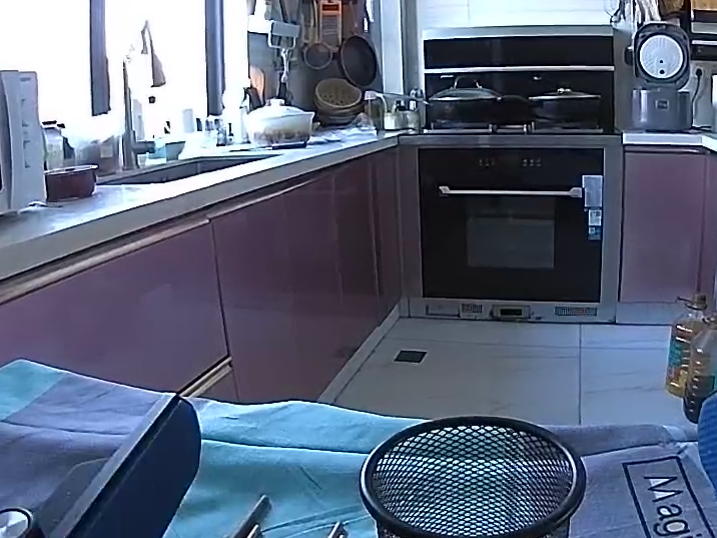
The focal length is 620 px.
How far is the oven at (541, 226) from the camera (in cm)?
258.3
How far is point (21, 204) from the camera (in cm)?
87.3
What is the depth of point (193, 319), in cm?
113.5
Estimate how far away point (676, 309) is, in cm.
245.3
